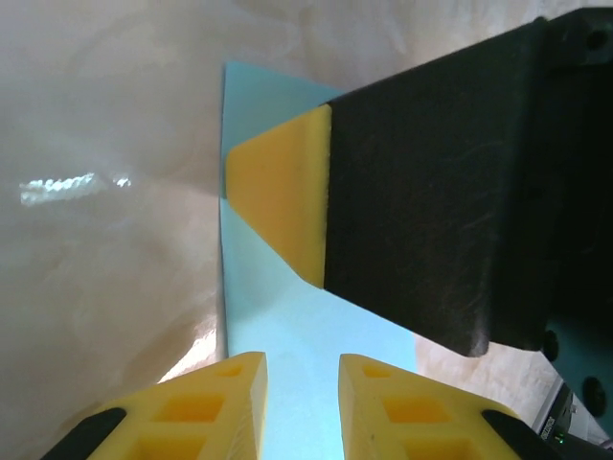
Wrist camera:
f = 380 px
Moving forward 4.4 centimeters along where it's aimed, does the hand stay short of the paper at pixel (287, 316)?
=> no
